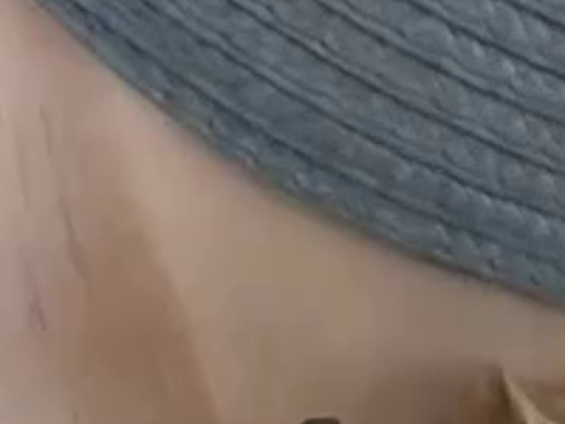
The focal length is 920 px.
Input: What's the 3D distance the spot at (x=292, y=284) to the spot at (x=72, y=269) (centimeters)?
Output: 2.7 cm
Input: For this image, is the spot at (x=385, y=252) less than 17 cm away from the camera?
Output: Yes
Input: What depth does the camera see the spot at (x=464, y=354) at (centimeters)?
Output: 11.2 cm
Input: Estimate depth: the spot at (x=292, y=284). Report lengths in centimeters.
Output: 11.4 cm
Input: Along the viewing direction, how far away is the spot at (x=35, y=100) (centimeters)?
Output: 11.6 cm
Input: Along the viewing direction, how far away is the spot at (x=487, y=371) (centimeters)?
Output: 11.2 cm
Input: What's the distance from my viewpoint to the spot at (x=72, y=269) (centimeters)?
Output: 11.7 cm
